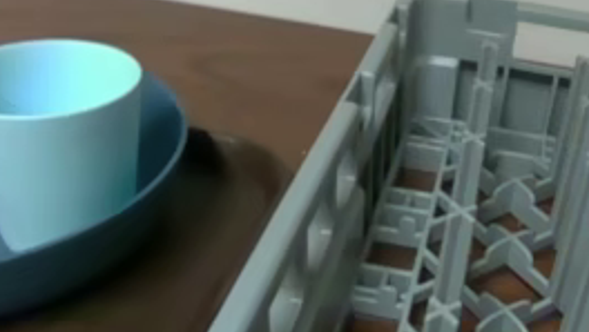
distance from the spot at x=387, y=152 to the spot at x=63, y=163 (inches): 6.2
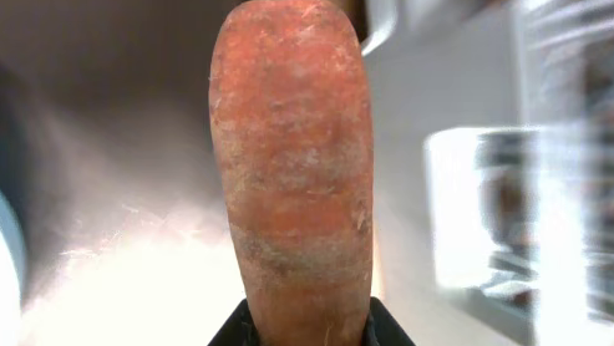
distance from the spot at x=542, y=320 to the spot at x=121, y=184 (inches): 6.1
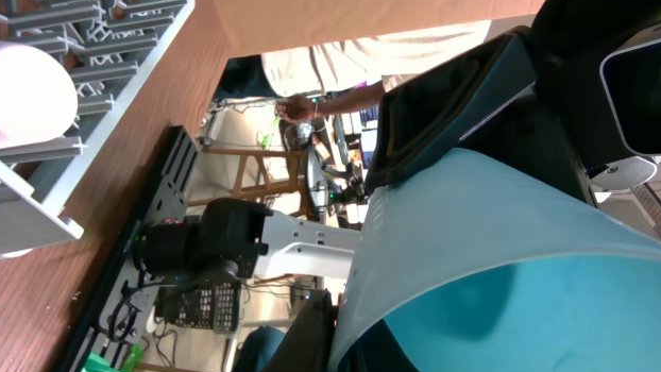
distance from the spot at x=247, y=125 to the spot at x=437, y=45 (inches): 97.4
